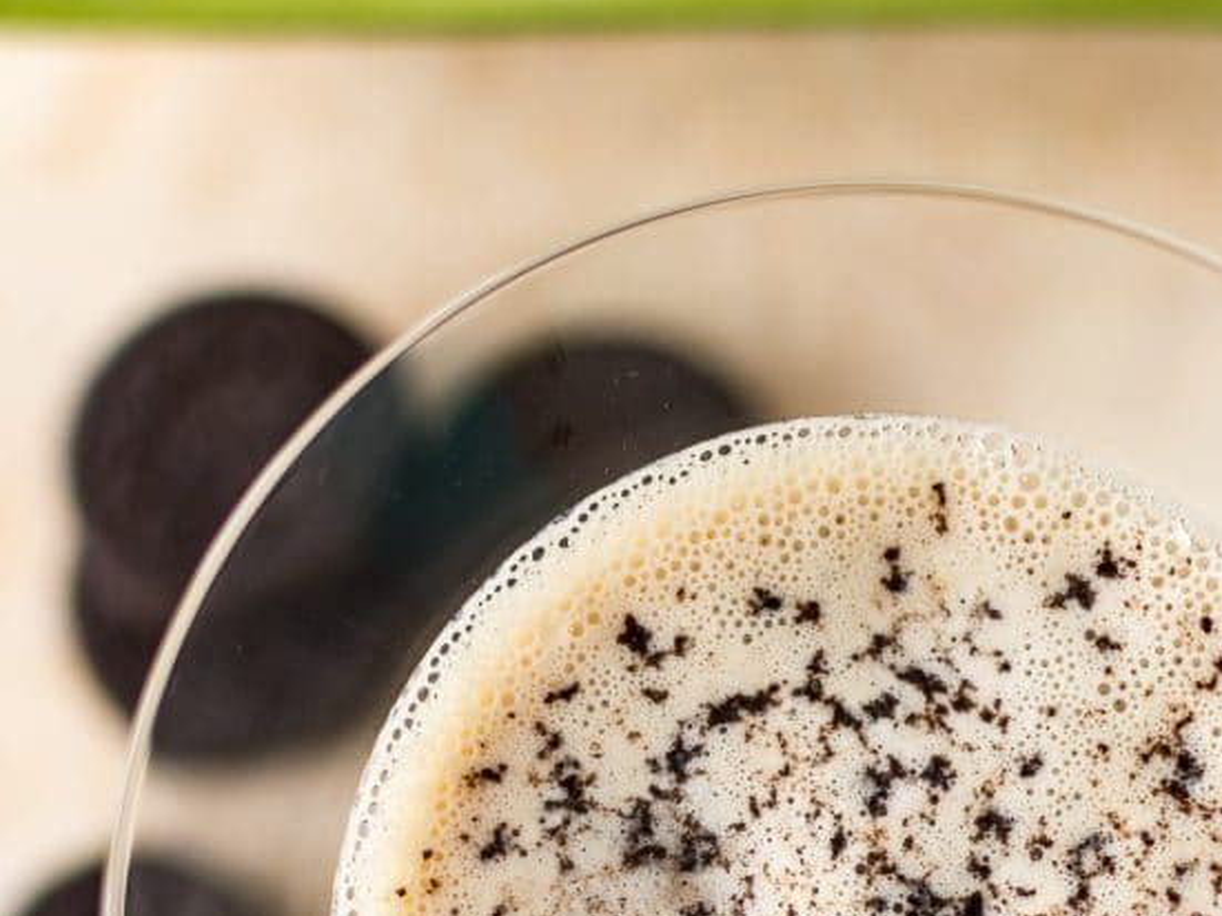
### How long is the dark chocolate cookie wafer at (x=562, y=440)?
1.7 in.

